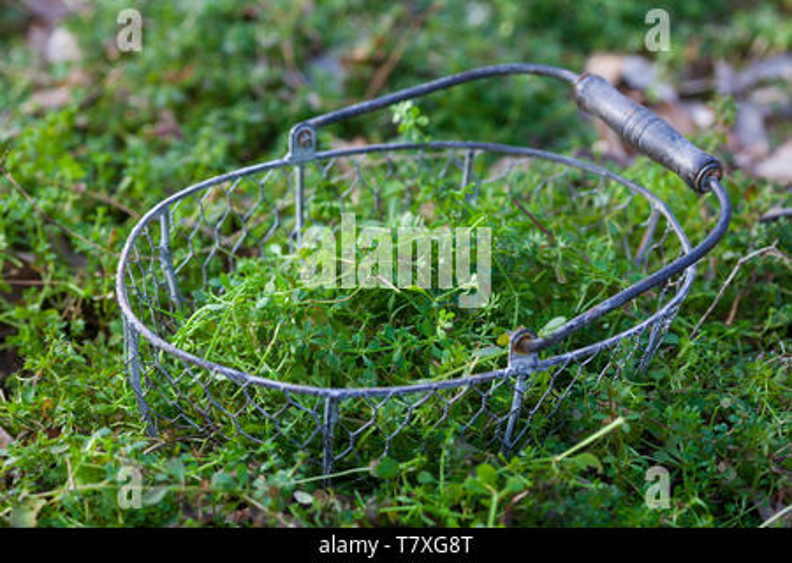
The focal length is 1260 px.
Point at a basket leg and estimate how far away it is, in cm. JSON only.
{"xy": [136, 375], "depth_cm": 56.0}
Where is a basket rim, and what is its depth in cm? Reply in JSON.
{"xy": [396, 389], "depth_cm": 50.1}
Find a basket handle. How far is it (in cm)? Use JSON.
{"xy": [585, 99], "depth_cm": 63.6}
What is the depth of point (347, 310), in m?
0.588
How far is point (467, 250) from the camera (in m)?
0.587
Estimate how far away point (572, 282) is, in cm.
64.8
